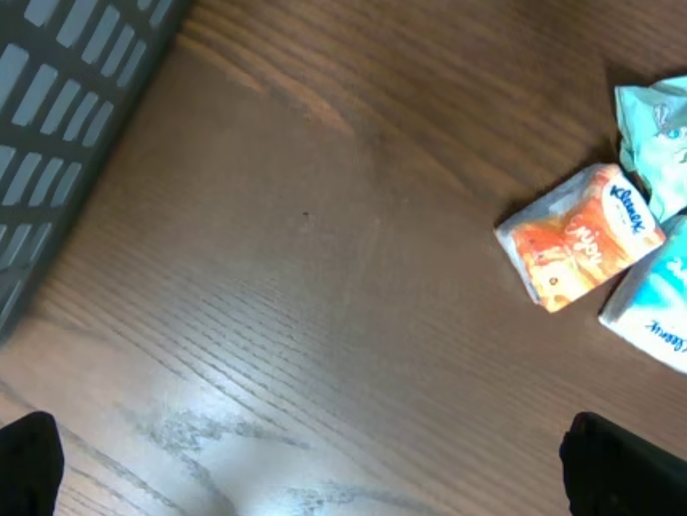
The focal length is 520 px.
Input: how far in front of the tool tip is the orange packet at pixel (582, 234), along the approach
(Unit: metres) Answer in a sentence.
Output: The approach-axis offset between the TCP and the orange packet at pixel (582, 234) is 0.180 m.
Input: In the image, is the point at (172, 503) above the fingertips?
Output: No.
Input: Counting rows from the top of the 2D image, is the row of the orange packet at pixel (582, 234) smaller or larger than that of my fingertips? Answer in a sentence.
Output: The row number is smaller for the orange packet at pixel (582, 234).
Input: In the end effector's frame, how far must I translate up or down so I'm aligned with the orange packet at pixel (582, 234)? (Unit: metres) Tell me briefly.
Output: Shift 0.035 m down.
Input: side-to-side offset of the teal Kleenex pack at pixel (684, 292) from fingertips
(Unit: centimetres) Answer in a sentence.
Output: Relative to the jaws, the side-to-side position of the teal Kleenex pack at pixel (684, 292) is 20.0 cm right.
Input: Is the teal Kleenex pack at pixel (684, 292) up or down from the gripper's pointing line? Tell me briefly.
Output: Move down.
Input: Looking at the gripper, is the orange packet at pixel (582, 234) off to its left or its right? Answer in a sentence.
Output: In the photo, the orange packet at pixel (582, 234) is found to the right of the gripper.
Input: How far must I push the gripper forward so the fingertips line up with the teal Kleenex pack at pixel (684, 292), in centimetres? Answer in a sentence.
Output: The approach depth from the fingertips to the teal Kleenex pack at pixel (684, 292) is about 16.7 cm.
